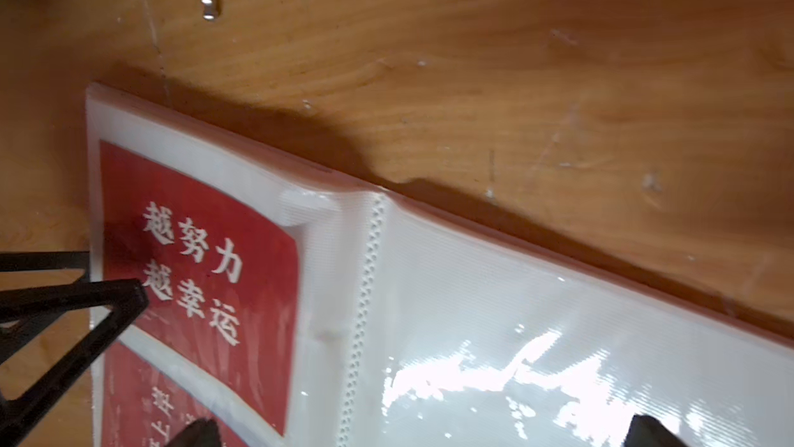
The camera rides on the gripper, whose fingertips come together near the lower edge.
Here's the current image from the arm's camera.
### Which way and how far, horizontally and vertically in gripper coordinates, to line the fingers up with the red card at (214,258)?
left by 10.3 centimetres, then down by 2.7 centimetres

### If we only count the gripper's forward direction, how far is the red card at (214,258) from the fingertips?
10.9 centimetres

